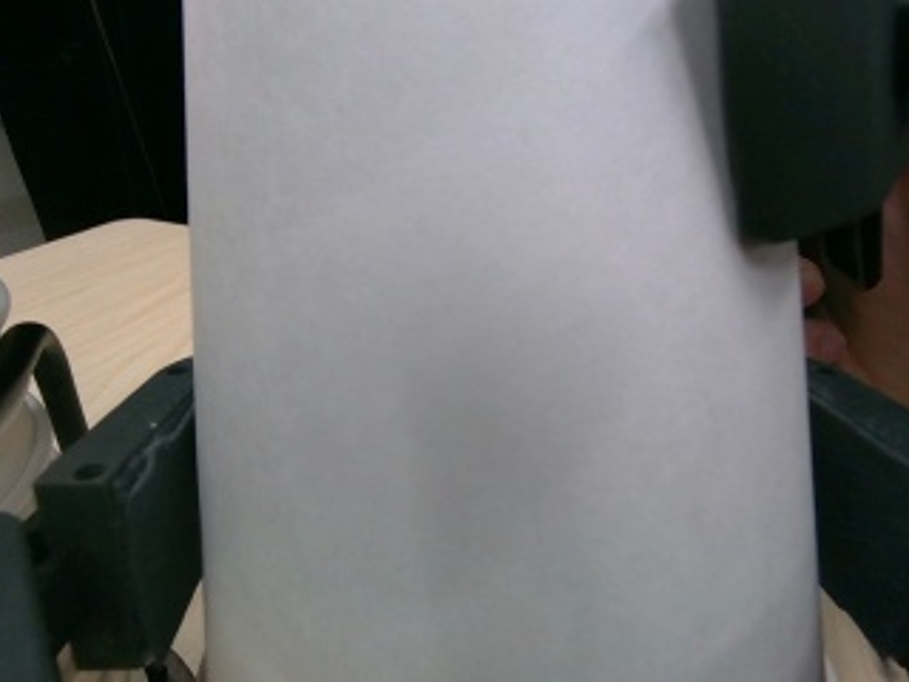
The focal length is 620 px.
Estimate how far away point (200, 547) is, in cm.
7.2
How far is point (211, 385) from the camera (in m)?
0.063
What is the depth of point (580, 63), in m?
0.046
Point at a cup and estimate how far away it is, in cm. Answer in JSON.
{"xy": [498, 373], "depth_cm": 4.9}
